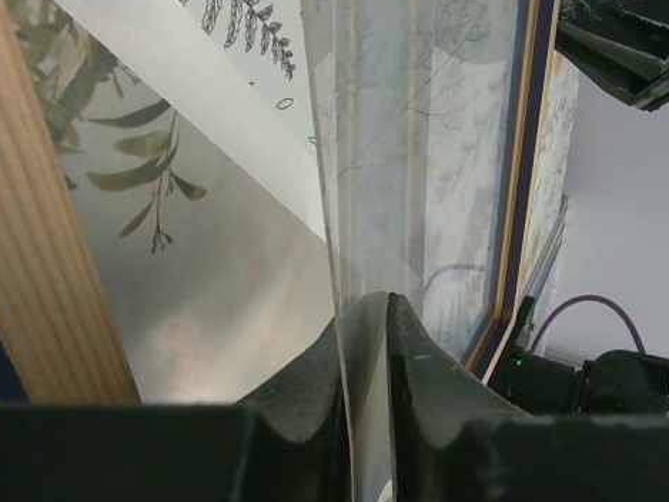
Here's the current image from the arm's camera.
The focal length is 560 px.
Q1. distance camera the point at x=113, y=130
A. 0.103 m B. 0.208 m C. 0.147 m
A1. A

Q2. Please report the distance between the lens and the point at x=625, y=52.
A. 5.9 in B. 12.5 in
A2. B

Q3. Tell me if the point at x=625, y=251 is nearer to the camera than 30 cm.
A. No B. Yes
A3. A

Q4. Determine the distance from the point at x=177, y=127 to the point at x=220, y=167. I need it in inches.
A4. 0.6 in

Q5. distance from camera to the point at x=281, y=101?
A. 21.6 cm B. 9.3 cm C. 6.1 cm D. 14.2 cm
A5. D

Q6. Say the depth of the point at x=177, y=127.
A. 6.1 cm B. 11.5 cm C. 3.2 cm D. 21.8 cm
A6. B

